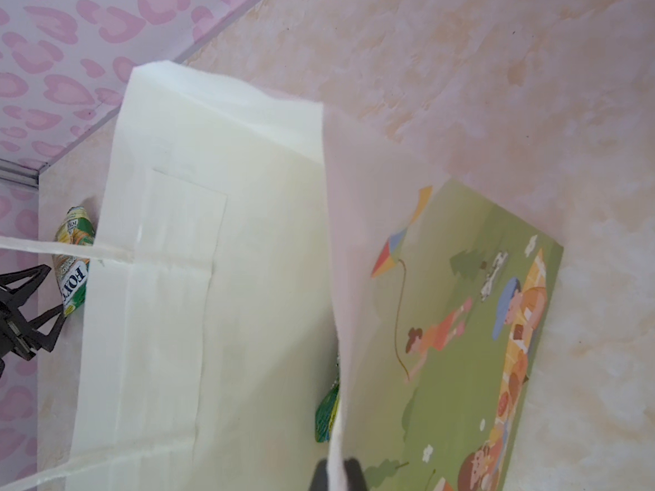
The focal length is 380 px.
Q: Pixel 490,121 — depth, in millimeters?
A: 332 millimeters
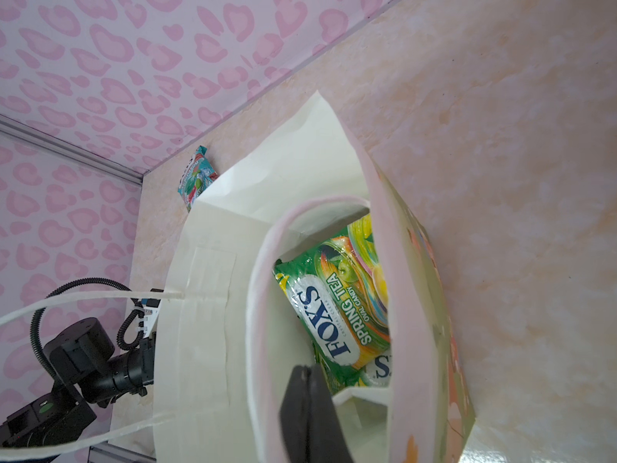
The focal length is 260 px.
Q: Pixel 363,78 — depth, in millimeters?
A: 458 millimeters
